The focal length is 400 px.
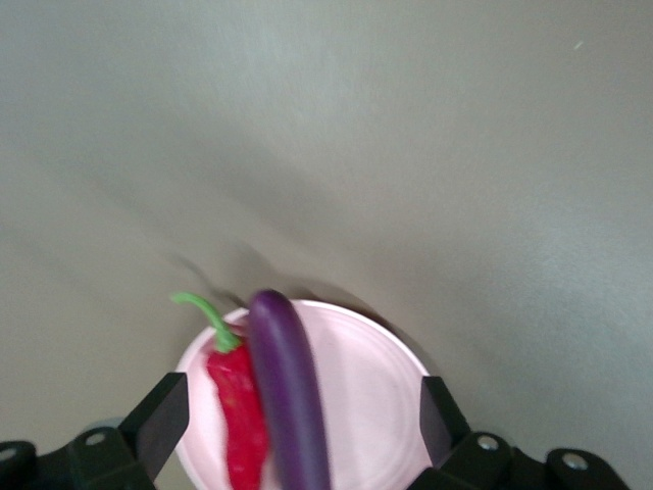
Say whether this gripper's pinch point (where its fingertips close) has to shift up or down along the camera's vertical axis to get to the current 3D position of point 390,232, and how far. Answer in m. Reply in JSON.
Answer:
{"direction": "up", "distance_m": 0.074}

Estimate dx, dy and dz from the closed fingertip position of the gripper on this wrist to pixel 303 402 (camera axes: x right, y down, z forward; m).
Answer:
(-0.006, 0.034, 0.085)

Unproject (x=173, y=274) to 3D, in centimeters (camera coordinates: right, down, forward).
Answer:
(-11.8, 1.9, 29.9)

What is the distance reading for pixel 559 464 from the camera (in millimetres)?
95

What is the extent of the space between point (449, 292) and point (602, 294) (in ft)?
0.319

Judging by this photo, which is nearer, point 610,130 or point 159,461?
point 159,461

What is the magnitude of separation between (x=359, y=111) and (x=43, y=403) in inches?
14.26

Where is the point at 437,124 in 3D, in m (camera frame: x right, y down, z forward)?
(0.068, -0.080, 0.250)

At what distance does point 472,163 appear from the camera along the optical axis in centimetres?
25.2

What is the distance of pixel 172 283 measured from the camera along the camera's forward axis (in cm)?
30.1

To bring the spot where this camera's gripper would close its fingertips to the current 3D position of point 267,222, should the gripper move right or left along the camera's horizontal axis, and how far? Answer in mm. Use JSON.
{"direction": "left", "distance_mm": 33}

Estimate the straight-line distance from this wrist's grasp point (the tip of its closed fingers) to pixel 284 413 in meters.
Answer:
0.096

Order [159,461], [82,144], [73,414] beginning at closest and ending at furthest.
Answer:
[159,461], [82,144], [73,414]

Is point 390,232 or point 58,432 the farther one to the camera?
point 58,432

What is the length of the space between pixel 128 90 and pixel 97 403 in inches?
10.12

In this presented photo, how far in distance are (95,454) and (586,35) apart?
302 mm

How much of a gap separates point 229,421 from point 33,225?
217 millimetres

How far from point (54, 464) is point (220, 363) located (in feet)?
0.543

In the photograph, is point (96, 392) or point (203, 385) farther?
point (96, 392)

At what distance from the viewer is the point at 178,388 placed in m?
0.141

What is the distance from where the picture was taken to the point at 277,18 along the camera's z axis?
0.252m

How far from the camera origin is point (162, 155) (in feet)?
0.924

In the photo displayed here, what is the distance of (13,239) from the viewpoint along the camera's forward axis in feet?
1.032

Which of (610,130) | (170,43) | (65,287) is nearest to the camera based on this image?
(610,130)

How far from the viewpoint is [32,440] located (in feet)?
1.160

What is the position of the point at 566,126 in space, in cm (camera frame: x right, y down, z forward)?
(14.5, -7.5, 23.9)

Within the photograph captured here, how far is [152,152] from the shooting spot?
0.926 feet
